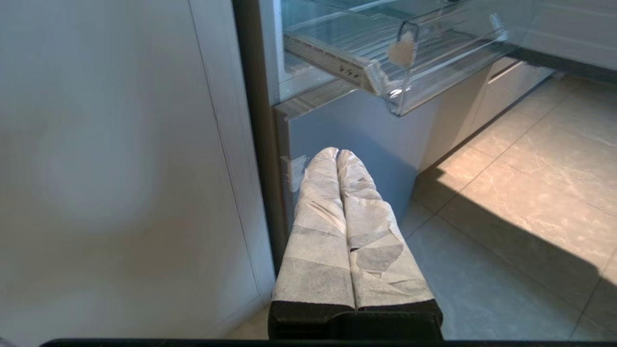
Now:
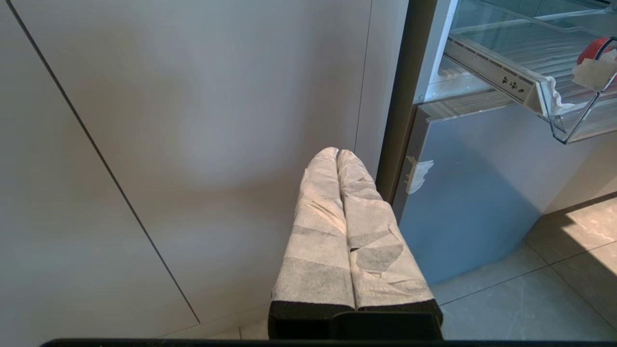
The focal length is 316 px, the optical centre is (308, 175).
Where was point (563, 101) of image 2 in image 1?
[390, 79]
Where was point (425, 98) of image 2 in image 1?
[280, 97]
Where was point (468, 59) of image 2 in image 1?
[308, 53]
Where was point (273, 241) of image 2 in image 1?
[169, 280]
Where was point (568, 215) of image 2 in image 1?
[438, 167]
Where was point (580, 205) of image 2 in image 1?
[444, 157]
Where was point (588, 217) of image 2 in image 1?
[452, 165]
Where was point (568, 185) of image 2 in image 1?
[430, 143]
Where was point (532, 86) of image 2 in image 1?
[363, 71]
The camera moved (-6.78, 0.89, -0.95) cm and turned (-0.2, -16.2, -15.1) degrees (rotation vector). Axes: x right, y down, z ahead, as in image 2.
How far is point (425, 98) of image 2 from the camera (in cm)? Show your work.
Match in image 1: (280, 97)
Lens distortion: small
Without the rotation = (280, 97) rotated by (0.2, 16.2, 15.1) degrees = (391, 101)
Disparity in x = 391 - 425 = -34 px
Pixels from centre = 391 - 308 = 83 px
Depth = (focal length * move right - pixels from centre * move ahead) / disparity = (316 * (-6.78) - 83 * (-0.95)) / (-34) = (-2142.48 - (-78.85)) / (-34) = -2063.63 / (-34) = 60.7 cm
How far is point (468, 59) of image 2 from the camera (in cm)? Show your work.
Match in image 1: (308, 53)
Lens distortion: small
Without the rotation = (308, 53) rotated by (0.2, 16.2, 15.1) degrees = (433, 61)
Disparity in x = 433 - 468 = -35 px
Pixels from centre = 433 - 308 = 125 px
Depth = (focal length * move right - pixels from centre * move ahead) / disparity = (316 * (-6.78) - 125 * (-0.95)) / (-35) = (-2142.48 - (-118.75)) / (-35) = -2023.73 / (-35) = 57.8 cm
